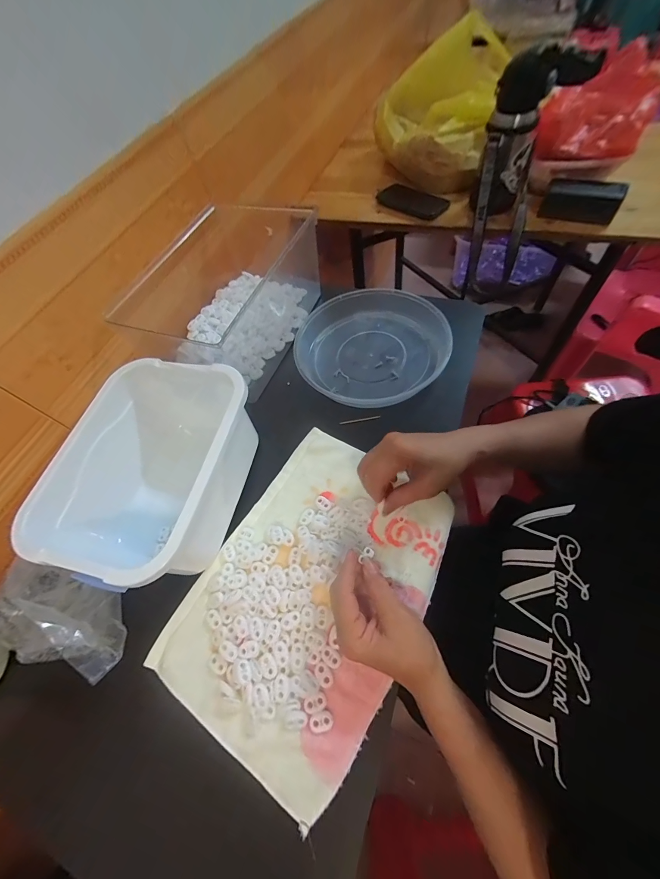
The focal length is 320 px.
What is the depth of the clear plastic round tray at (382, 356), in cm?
51.0
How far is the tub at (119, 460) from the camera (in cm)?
39.6
